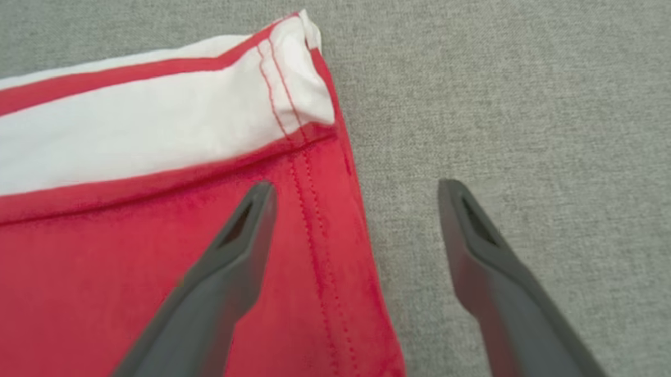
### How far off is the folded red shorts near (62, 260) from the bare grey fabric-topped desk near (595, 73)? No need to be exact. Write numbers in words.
Twenty centimetres

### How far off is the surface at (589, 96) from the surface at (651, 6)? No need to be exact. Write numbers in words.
Six centimetres

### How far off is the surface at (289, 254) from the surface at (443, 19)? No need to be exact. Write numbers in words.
Eleven centimetres

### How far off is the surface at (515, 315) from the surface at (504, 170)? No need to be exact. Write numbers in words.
Seven centimetres

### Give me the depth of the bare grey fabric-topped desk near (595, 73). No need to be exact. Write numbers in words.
Fifteen centimetres

